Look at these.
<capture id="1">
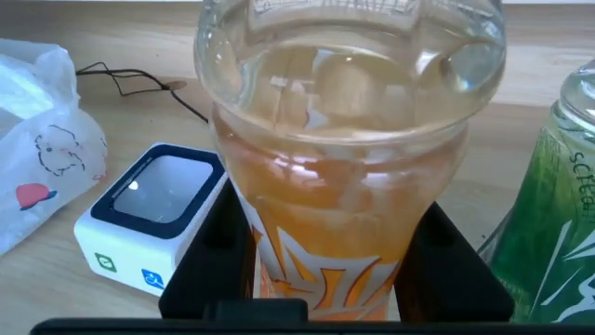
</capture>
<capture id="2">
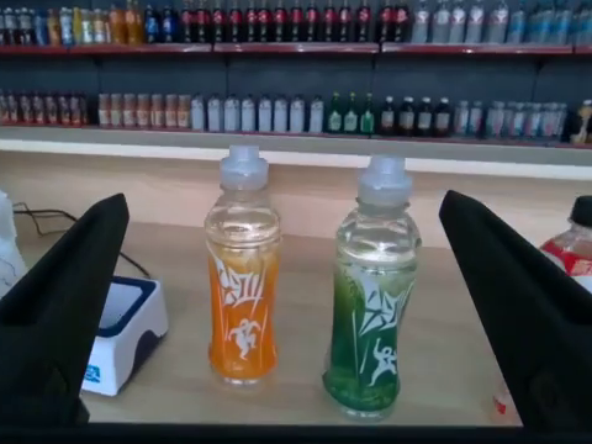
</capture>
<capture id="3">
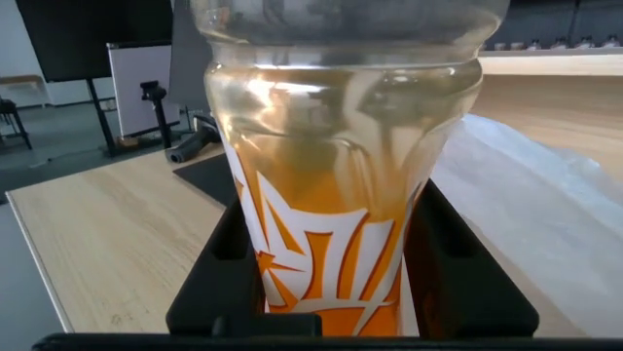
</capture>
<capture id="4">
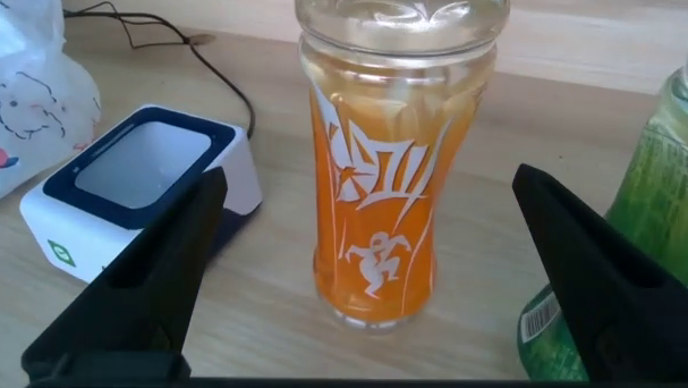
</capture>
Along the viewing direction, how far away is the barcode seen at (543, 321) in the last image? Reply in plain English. The depth at the barcode seen at (543, 321) in the last image is 16.1 centimetres.
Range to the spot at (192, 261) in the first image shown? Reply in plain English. Along the camera's viewing axis, the spot at (192, 261) in the first image shown is 7.8 centimetres out.
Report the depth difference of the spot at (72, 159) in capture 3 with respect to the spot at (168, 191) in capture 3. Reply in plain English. Relative to the camera, the spot at (72, 159) in capture 3 is deeper than the spot at (168, 191) in capture 3 by 284.8 centimetres.
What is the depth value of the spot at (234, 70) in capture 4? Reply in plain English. The depth at the spot at (234, 70) in capture 4 is 47.2 centimetres.
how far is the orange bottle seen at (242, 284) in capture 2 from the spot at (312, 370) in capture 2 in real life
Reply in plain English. Measured point to point, the spot at (312, 370) in capture 2 and the orange bottle seen at (242, 284) in capture 2 are 14.8 centimetres apart.
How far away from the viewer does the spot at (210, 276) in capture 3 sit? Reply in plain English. The spot at (210, 276) in capture 3 appears at a camera distance of 7.7 centimetres.
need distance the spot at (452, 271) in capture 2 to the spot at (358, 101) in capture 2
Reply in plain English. In the real scene, the spot at (452, 271) in capture 2 and the spot at (358, 101) in capture 2 are separated by 178.7 centimetres, point to point.
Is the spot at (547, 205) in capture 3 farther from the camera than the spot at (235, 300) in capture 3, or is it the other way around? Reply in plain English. Of the spot at (547, 205) in capture 3 and the spot at (235, 300) in capture 3, the one farther from the camera is the spot at (547, 205) in capture 3.
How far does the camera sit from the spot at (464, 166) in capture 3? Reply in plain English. The range from the camera to the spot at (464, 166) in capture 3 is 20.0 centimetres.
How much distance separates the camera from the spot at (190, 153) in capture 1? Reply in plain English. Along the camera's viewing axis, the spot at (190, 153) in capture 1 is 27.6 centimetres out.
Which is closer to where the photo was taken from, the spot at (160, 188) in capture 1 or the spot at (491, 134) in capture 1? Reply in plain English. Looking at the spot at (160, 188) in capture 1 and the spot at (491, 134) in capture 1, what sits nearer the lens is the spot at (160, 188) in capture 1.
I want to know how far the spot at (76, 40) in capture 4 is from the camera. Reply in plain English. The depth at the spot at (76, 40) in capture 4 is 54.5 centimetres.
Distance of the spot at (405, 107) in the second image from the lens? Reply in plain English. The spot at (405, 107) in the second image is at a depth of 218.7 centimetres.
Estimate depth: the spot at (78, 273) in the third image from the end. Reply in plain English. The camera sees the spot at (78, 273) in the third image from the end at a depth of 8.4 centimetres.
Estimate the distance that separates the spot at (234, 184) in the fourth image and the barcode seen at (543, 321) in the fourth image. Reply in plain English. Straight-line distance, the spot at (234, 184) in the fourth image to the barcode seen at (543, 321) in the fourth image: 18.8 centimetres.
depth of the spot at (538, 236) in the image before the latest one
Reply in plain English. The spot at (538, 236) in the image before the latest one is at a depth of 17.5 centimetres.
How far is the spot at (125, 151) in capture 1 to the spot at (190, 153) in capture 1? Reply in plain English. As the crow flies, the spot at (125, 151) in capture 1 to the spot at (190, 153) in capture 1 is 18.8 centimetres.
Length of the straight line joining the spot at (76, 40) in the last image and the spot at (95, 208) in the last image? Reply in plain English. The vector from the spot at (76, 40) in the last image to the spot at (95, 208) in the last image has a length of 48.5 centimetres.
